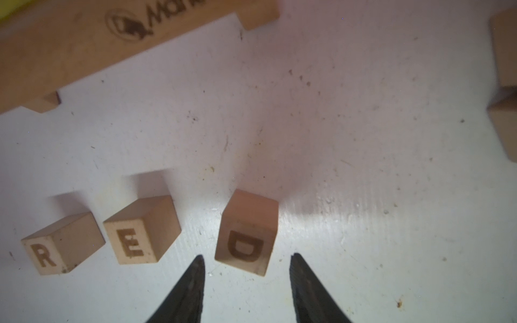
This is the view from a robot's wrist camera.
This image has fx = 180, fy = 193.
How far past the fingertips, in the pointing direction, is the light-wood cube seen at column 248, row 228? About 0.2 in along the axis.
